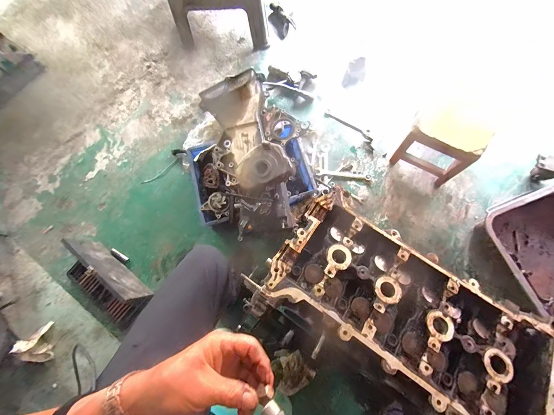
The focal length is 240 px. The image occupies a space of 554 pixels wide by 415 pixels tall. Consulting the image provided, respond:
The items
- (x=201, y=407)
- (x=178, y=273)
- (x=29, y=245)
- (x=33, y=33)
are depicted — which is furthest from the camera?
(x=33, y=33)

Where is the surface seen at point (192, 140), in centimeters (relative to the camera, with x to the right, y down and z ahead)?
(-35.4, -28.5, 101.1)

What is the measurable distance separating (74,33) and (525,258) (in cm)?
218.4

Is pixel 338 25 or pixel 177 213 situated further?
pixel 338 25

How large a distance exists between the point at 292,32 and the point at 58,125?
116.8 cm

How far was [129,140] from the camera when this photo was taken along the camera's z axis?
1.071 m

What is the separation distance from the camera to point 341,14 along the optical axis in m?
1.197

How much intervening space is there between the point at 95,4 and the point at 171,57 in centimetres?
60.5

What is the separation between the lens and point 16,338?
85.8 centimetres

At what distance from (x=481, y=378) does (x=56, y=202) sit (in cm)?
140.3

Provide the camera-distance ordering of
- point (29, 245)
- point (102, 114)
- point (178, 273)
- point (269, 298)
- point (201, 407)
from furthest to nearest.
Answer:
point (102, 114)
point (29, 245)
point (178, 273)
point (269, 298)
point (201, 407)

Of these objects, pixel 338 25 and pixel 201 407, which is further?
pixel 338 25

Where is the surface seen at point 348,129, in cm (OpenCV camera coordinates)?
(30.4, -33.3, 101.8)

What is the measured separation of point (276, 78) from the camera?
1.103 meters

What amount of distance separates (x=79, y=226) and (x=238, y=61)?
103.1cm

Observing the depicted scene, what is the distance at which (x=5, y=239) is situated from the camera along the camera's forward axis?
3.094 ft

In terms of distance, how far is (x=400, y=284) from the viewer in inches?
14.71

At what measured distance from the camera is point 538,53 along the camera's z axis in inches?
47.27

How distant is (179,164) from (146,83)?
0.472 metres

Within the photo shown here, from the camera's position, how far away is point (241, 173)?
79.4 centimetres

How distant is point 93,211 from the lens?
1.011 m

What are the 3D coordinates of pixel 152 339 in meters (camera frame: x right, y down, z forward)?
(-0.199, 0.212, 0.385)

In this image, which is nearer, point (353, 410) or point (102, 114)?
point (353, 410)
